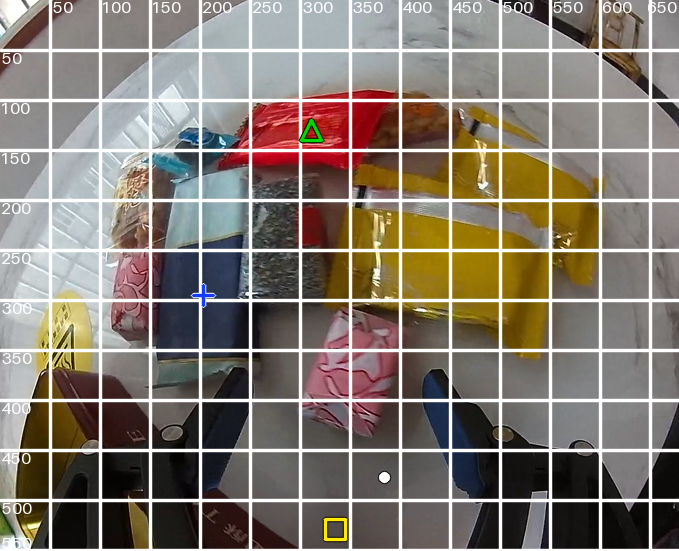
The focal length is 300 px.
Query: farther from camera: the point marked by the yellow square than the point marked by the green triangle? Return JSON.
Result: {"value": false}
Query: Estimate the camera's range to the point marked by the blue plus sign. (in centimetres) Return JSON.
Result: {"value_cm": 13.2}
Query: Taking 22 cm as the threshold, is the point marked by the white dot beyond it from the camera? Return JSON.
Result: {"value": false}
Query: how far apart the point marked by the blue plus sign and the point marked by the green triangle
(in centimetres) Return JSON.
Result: {"value_cm": 9.8}
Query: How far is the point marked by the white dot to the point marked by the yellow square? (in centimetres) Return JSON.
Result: {"value_cm": 3.6}
